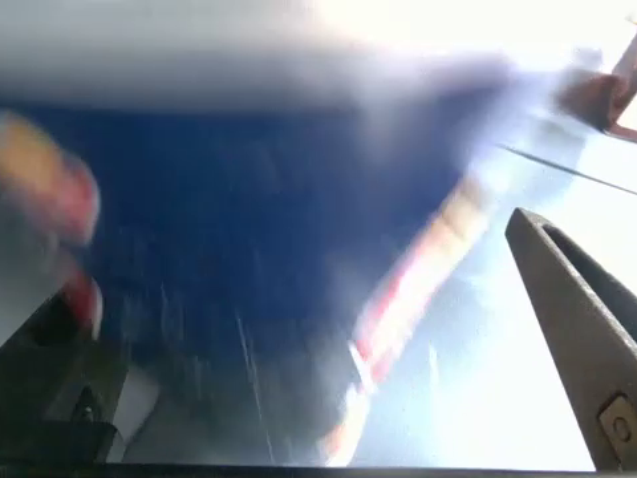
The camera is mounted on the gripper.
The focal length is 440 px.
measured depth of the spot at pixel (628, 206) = 0.302 m
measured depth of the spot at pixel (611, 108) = 0.340 m
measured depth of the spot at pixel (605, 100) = 0.349 m
